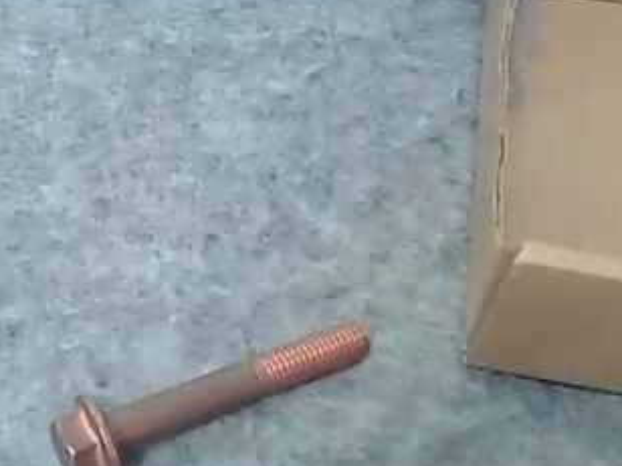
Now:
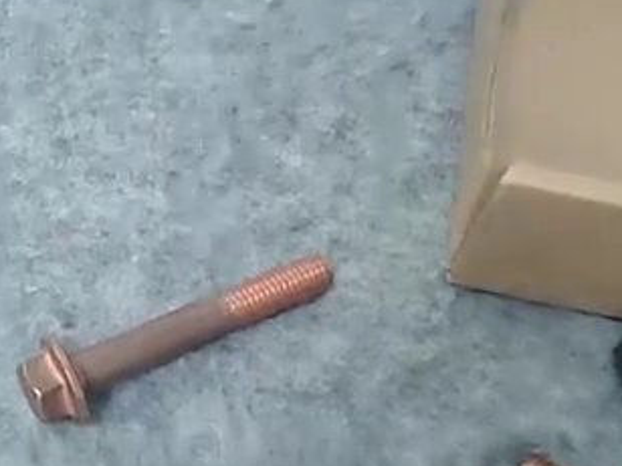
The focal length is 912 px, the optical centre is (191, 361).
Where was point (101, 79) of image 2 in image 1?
[142, 143]
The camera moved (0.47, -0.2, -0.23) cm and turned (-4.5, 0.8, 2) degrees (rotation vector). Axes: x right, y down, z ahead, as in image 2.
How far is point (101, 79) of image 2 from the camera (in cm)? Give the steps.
Same point in image 1: (142, 143)
Lens distortion: small
Corrected for the turn = (142, 143) rotated by (4.5, -0.8, -2) degrees = (119, 68)
Shift in x = 119 − 101 = 18 px
Pixels from centre = 119 − 191 = -72 px
Depth = (focal length × move right − pixels from centre × move ahead) ÷ shift = (912 × 0.47 − (-72) × (-0.23)) ÷ 18 = (428.64 − 16.56) ÷ 18 = 412.08 ÷ 18 = 22.9 cm
